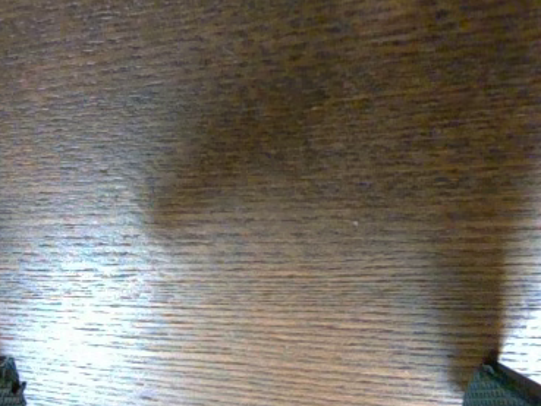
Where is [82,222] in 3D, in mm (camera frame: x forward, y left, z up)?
(108, 44, -4)

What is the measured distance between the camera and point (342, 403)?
11.4 centimetres

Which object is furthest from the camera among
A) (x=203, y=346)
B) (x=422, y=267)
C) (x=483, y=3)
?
(x=203, y=346)

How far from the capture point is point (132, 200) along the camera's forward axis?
102 millimetres

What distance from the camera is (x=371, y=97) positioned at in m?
0.081

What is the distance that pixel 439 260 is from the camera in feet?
0.300

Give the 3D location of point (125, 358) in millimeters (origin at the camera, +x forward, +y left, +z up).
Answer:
(127, 40, -42)

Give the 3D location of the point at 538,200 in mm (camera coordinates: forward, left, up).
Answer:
(82, -45, 0)

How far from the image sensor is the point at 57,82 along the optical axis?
94 millimetres

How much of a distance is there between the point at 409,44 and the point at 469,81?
11mm

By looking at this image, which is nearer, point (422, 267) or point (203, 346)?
point (422, 267)

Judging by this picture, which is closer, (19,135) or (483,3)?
(483,3)

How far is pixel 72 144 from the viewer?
99 millimetres

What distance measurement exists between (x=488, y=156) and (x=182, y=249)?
6.3 centimetres

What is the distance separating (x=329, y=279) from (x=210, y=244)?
0.086 feet

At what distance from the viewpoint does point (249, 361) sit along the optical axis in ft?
0.379

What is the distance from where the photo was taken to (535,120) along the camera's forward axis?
0.077m

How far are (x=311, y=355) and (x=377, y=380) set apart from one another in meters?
0.016

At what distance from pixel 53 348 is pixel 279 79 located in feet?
0.336

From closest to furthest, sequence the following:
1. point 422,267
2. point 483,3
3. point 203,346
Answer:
point 483,3
point 422,267
point 203,346

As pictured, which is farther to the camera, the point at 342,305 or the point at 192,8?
the point at 342,305

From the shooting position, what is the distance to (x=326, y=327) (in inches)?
4.14

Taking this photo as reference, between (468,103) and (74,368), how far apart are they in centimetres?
12.3
